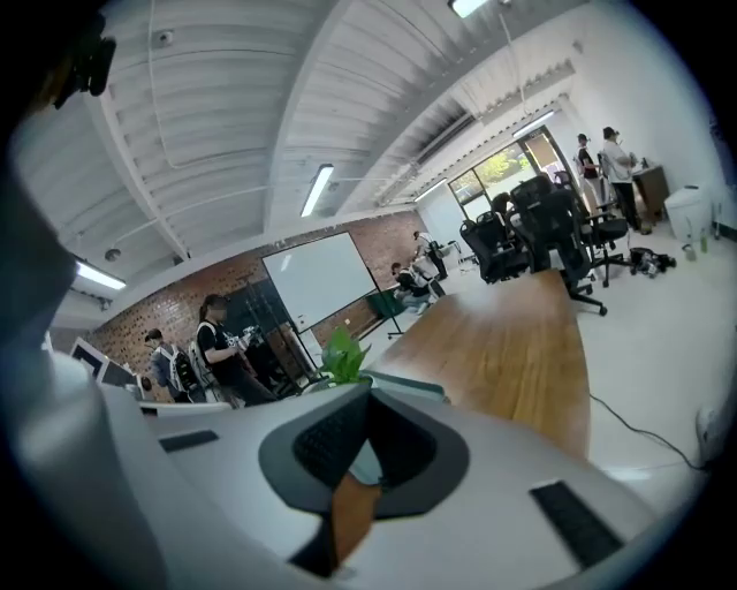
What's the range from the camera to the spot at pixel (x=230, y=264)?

2.68 m

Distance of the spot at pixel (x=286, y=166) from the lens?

2.04 m

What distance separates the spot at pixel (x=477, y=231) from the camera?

2.03 m

